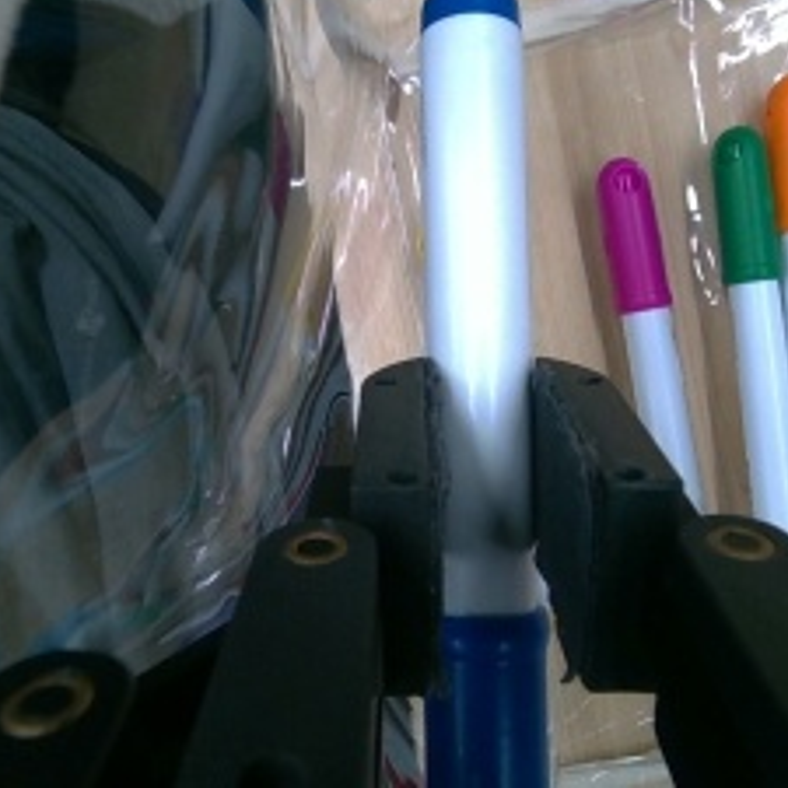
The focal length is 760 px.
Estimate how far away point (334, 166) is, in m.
0.253
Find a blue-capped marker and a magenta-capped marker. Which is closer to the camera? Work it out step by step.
Blue-capped marker: at (485, 705), depth ≈ 10.4 cm
Magenta-capped marker: at (625, 197), depth ≈ 22.8 cm
Comparison: 10.4 < 22.8
Closer: blue-capped marker
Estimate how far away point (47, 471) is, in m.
0.262
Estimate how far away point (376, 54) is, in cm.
25.0
